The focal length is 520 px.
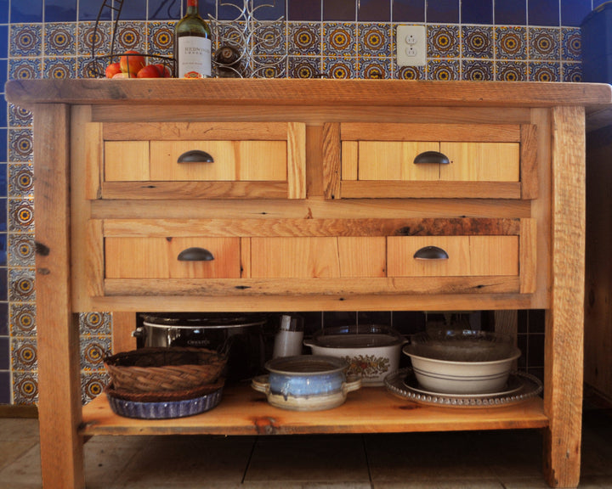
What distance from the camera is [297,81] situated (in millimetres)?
1033

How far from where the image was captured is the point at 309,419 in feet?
3.53

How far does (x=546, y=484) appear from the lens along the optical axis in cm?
109

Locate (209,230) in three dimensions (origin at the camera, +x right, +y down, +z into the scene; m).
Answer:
(-0.20, -0.03, 1.05)

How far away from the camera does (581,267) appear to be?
1.06 m

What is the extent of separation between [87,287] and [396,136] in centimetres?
70

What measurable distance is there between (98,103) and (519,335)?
1344 mm

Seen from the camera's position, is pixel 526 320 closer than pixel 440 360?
No

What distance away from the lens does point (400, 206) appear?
3.49ft

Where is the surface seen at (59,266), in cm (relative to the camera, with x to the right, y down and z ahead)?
(-49, 4, 103)

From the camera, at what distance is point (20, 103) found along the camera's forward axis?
1032 millimetres

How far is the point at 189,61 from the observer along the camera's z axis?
48.4 inches

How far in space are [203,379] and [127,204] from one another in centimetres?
41

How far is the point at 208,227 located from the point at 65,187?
30 centimetres

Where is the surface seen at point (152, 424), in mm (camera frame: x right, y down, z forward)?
(-317, 373, 1063)

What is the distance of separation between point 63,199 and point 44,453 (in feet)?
1.69

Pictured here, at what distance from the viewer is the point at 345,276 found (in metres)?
1.05

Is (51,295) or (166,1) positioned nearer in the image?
(51,295)

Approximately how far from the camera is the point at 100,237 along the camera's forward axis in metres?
1.04

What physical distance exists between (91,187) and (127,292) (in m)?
0.22

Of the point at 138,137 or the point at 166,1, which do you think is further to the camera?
the point at 166,1
